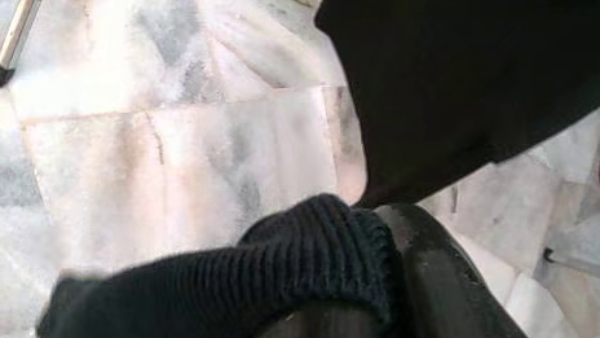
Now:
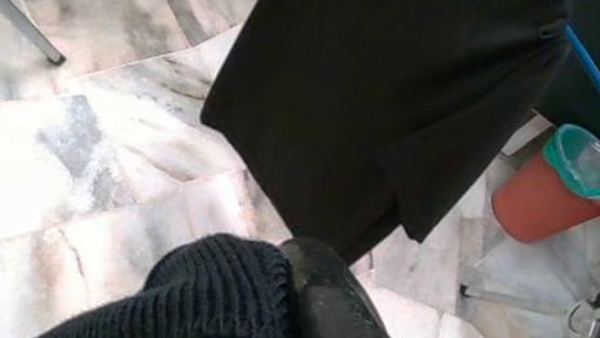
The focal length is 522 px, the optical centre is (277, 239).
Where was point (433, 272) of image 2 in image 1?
[518, 229]
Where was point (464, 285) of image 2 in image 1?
[550, 249]
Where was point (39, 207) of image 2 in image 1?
[130, 90]
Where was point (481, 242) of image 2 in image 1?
[578, 208]
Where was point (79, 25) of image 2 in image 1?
out of view
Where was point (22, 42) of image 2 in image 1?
out of view
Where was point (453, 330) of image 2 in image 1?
[526, 293]
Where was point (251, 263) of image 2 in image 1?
on the gripper
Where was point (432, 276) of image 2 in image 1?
[516, 233]
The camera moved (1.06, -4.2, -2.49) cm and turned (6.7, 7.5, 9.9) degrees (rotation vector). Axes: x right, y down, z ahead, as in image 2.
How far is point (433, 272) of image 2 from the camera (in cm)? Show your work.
Same point in image 1: (518, 229)
Lens distortion: small
With the camera's turn undone = (518, 229) rotated by (-6.7, -7.5, -9.9) degrees = (440, 255)
Shift in y = 255 - 272 = -17 px
Pixels from centre = 255 - 239 = 16 px
Depth = (focal length * move down - pixels from centre * move ahead) / shift = (522 * (-4.2) - 16 * (-2.49)) / (-17) = (-2192.4 - (-39.84)) / (-17) = -2152.56 / (-17) = 126.6 cm
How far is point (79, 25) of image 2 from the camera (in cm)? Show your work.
Same point in image 1: out of view, so can't triangulate
Estimated depth ~ 113.4 cm
